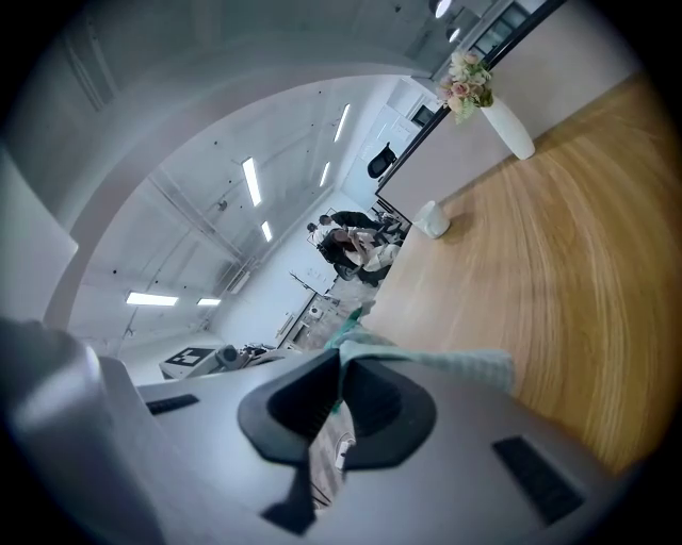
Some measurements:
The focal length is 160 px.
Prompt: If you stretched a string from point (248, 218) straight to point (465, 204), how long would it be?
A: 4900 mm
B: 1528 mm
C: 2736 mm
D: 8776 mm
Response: A

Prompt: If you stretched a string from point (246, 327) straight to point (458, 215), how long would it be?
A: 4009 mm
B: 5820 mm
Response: B

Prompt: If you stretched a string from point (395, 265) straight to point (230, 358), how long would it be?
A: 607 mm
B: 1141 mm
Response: A

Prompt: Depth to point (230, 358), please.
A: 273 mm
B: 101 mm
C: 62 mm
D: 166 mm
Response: D

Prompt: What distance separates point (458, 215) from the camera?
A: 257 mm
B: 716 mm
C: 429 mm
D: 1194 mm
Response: C

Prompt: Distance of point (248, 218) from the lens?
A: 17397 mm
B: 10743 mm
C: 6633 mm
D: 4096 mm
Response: D

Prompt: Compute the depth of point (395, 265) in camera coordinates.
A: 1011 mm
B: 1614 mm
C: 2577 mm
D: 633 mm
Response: D

